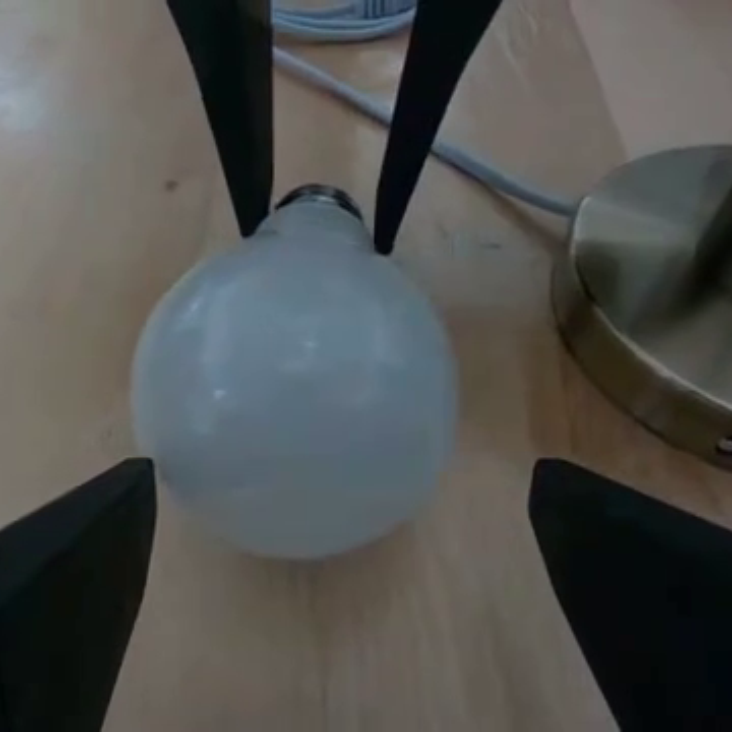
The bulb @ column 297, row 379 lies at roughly 4 inches from the camera.
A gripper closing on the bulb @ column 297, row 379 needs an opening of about 2 inches.
